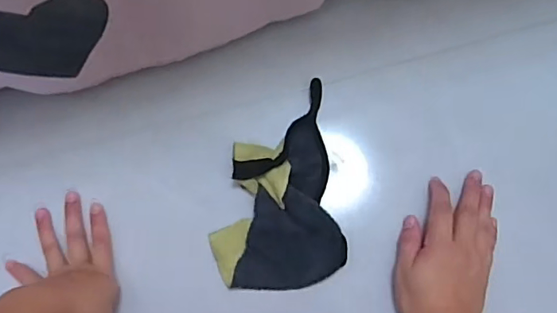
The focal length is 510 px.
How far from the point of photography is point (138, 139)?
530 millimetres

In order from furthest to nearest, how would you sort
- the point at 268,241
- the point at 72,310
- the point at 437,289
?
the point at 268,241 → the point at 437,289 → the point at 72,310

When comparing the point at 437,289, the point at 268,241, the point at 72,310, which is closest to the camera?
the point at 72,310

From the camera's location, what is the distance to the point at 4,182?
523 millimetres

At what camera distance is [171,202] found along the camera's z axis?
1.708ft

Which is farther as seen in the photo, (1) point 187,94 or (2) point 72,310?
(1) point 187,94

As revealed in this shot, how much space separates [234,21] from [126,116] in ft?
0.485

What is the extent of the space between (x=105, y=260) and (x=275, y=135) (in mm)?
210

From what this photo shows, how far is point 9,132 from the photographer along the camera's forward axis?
52.6 centimetres

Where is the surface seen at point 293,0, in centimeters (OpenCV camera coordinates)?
(1.5, -15.9, 52.3)

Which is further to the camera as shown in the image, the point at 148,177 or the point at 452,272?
the point at 148,177

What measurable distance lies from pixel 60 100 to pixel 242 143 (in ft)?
0.628

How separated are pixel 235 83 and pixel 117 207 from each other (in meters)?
0.176

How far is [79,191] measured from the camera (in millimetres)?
523

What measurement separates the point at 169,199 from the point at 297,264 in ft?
0.473

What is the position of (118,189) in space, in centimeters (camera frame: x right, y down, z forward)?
(-16.2, 3.4, 52.3)

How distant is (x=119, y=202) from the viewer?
1.708 feet

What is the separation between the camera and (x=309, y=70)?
54.6cm

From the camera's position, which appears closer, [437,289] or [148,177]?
[437,289]

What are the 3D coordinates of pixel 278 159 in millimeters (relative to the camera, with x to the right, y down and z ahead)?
(0, 3, 514)

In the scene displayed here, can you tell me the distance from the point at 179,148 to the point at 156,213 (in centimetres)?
7.0

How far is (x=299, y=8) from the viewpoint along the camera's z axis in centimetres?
54.1

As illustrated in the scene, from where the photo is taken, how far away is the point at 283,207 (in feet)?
1.670
